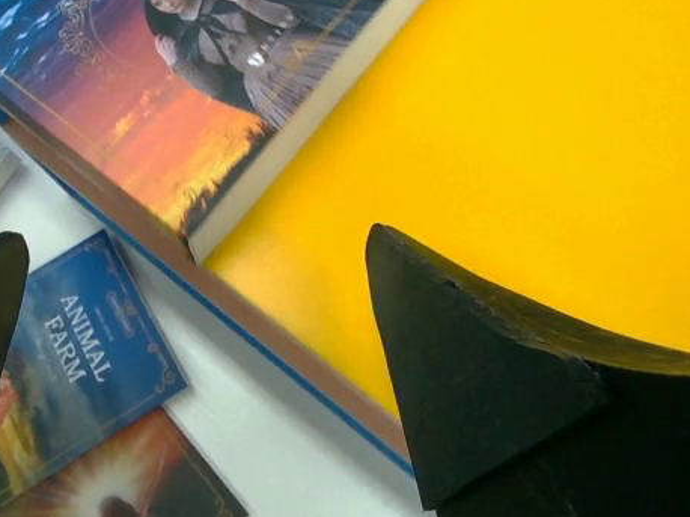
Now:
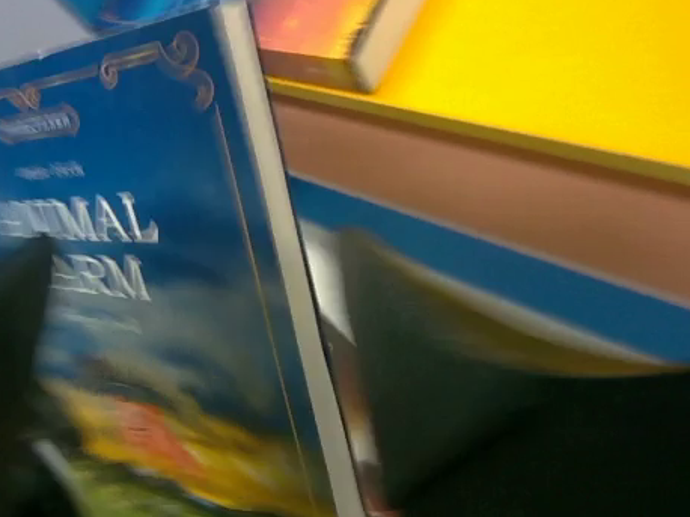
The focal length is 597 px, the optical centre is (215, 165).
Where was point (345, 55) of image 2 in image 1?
[181, 226]
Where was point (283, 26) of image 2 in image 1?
[112, 127]
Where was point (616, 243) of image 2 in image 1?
hidden
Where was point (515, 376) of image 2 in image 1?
on the gripper
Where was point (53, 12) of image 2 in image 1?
out of view
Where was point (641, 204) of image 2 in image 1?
hidden
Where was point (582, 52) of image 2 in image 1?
hidden
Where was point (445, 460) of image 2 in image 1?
on the gripper
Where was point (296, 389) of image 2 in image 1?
out of view
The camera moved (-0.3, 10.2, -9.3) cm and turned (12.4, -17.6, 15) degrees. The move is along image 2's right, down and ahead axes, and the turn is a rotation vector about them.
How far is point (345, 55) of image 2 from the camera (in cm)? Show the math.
Same point in image 1: (181, 226)
Lens distortion: small
With the camera's turn undone = (181, 226) rotated by (-12.4, 17.6, -15) degrees = (406, 348)
Parallax in y = 348 - 55 = 293 px
Pixels from centre = 348 - 165 = 183 px
Depth = (focal length * move down - pixels from centre * move ahead) / parallax = (597 * 10.2 - 183 * (-9.3)) / 293 = (6089.4 - (-1701.9)) / 293 = 7791.3 / 293 = 26.6 cm
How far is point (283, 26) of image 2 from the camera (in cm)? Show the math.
Same point in image 1: (112, 127)
Lens distortion: small
With the camera's turn undone = (112, 127) rotated by (-12.4, 17.6, -15) degrees = (306, 260)
Parallax in y = 260 - 26 = 234 px
Pixels from centre = 260 - 165 = 95 px
Depth = (focal length * move down - pixels from centre * move ahead) / parallax = (597 * 10.2 - 95 * (-9.3)) / 234 = (6089.4 - (-883.5)) / 234 = 6972.9 / 234 = 29.8 cm
